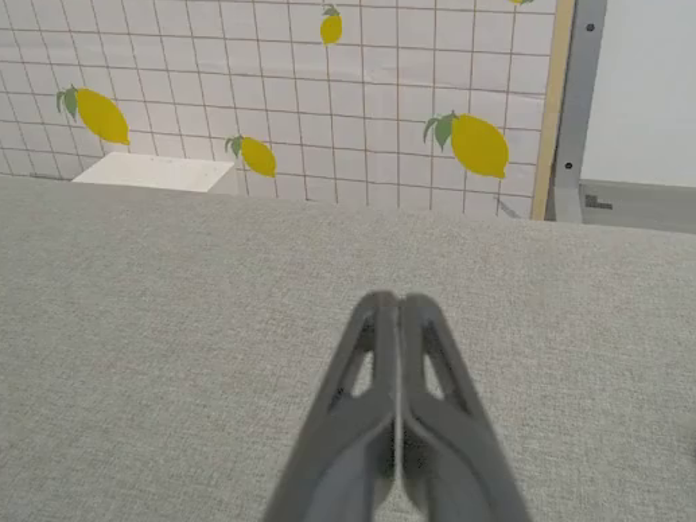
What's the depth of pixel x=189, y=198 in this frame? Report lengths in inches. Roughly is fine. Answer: Pixel x=189, y=198 sits about 17 inches away.
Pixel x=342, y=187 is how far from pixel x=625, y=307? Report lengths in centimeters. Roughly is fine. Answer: I'd say 62 centimeters.
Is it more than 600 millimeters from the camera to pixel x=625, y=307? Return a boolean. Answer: false
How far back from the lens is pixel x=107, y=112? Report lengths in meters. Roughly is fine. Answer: Somewhere near 0.98 meters.
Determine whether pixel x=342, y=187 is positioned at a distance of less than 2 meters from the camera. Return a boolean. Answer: true
